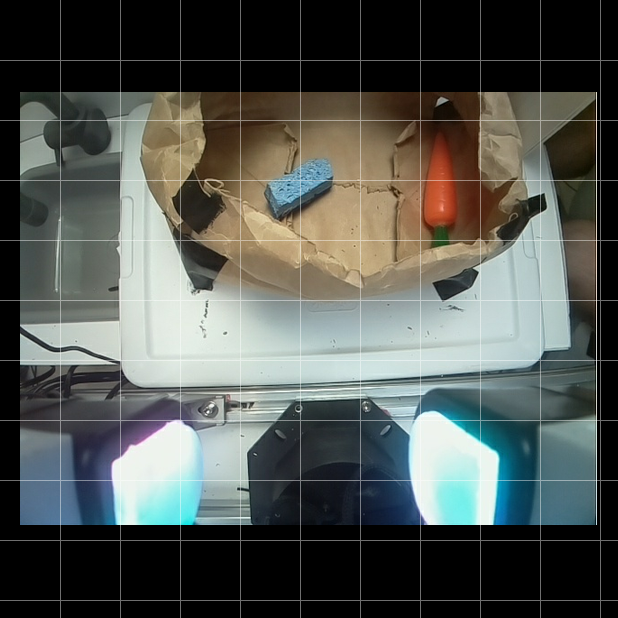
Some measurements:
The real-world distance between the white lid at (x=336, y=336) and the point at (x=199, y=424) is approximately 148 mm.
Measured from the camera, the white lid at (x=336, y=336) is 276 mm away.
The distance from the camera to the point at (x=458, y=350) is 272 mm.
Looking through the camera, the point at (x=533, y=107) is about 235 mm away.
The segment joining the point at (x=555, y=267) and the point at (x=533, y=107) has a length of 153 mm.
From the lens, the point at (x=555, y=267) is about 279 mm away.
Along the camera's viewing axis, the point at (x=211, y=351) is 277 mm out.
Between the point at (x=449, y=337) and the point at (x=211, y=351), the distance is 223 mm.
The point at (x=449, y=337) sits 274 mm from the camera.
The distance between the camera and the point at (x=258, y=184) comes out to 283 mm.
